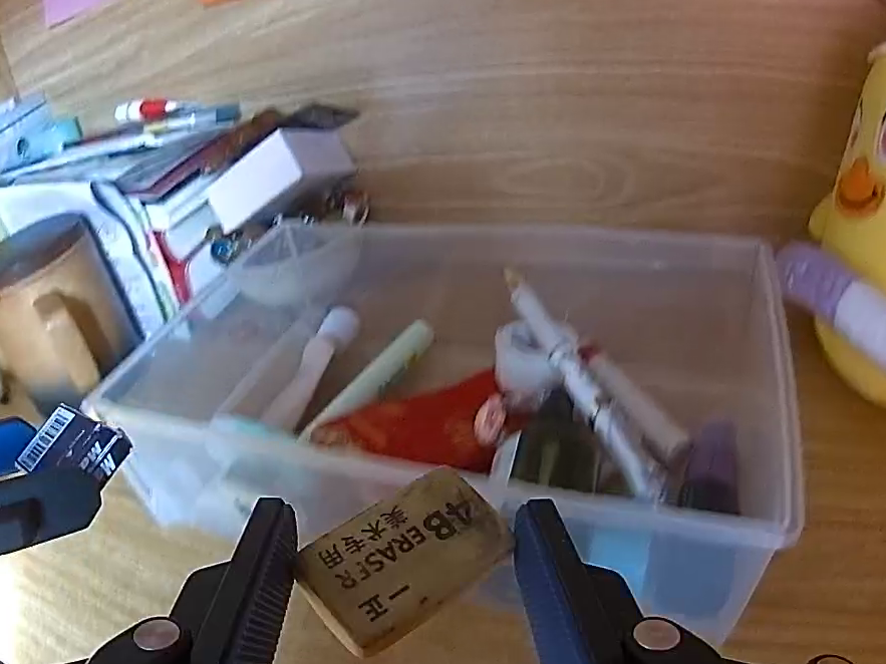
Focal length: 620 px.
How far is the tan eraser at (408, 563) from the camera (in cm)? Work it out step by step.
Physical span ≈ 2.5 cm
Endpoints: (370, 506), (439, 610)
Apparent span = √((439 - 370)² + (610 - 506)²) = 125 px
Distance from the camera = focal length × physical span / apparent span = 620 × 2.5 / 125 = 12.4 cm
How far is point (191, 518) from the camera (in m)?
0.27
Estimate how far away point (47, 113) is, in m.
0.48
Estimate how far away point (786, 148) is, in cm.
29.8
